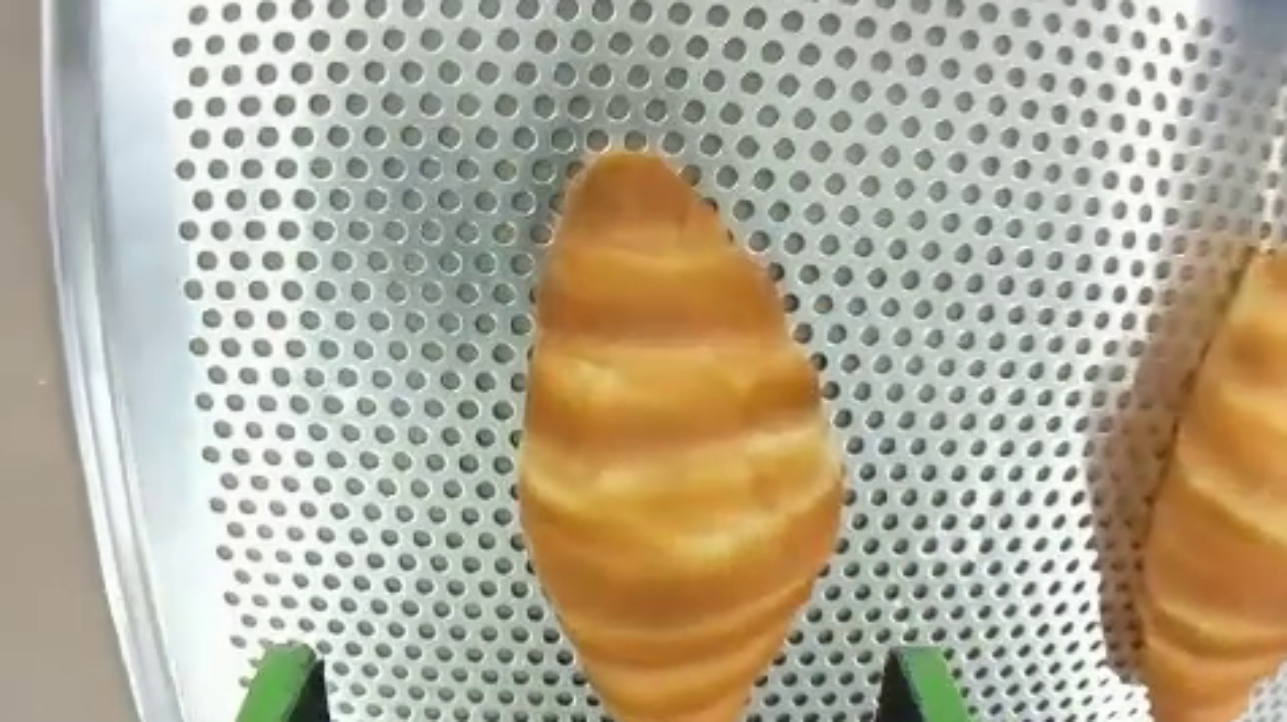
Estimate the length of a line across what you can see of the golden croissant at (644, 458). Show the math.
Physical size ≈ 6.4 cm
Edge pixels: (520, 491), (823, 412)
Size in the image = √((823 − 520)² + (491 − 412)²) = 313 px
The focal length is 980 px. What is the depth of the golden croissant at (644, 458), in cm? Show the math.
Depth = focal length × physical size / size in the image = 980 × 6.4 / 313 = 20.0 cm
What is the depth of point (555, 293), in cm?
19.0
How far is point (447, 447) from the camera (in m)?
0.229
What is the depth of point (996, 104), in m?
0.205
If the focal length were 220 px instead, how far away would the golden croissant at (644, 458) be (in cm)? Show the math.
Depth = focal length × physical size / size in the image = 220 × 6.4 / 313 = 4.5 cm
